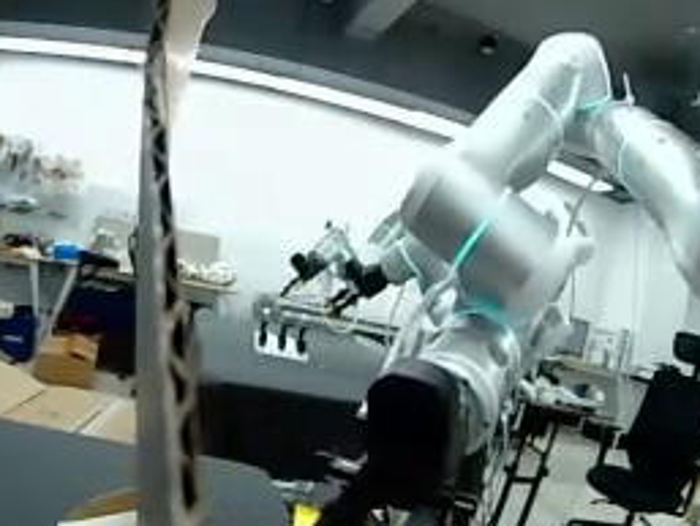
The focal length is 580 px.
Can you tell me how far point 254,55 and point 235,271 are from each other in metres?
1.868

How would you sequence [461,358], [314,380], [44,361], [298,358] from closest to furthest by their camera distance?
[461,358] → [314,380] → [298,358] → [44,361]

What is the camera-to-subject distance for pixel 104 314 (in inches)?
156.60

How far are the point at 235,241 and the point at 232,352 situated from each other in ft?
11.681

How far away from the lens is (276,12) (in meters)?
4.562

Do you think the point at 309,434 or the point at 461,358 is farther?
the point at 309,434

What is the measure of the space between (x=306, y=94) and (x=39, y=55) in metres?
2.477

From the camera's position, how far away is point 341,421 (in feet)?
4.108

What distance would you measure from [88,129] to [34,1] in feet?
4.180

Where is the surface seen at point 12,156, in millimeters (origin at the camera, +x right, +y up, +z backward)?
(-2865, 1016, -4353)

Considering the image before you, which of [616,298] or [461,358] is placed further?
[616,298]

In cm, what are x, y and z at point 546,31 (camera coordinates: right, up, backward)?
(182.3, 196.5, -452.9)

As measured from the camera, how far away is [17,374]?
1.495 metres

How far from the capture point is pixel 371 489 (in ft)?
1.357

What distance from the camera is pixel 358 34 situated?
15.108 ft

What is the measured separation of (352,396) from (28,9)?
4434mm

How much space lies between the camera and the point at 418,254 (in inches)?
57.67

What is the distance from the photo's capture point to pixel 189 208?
4871 mm

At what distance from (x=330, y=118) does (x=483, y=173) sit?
495.3 cm

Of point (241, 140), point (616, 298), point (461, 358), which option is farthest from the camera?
point (616, 298)

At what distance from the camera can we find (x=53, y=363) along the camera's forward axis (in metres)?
3.224

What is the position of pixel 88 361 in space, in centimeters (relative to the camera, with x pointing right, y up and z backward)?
(-163.7, -61.5, -332.4)

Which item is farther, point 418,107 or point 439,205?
point 418,107
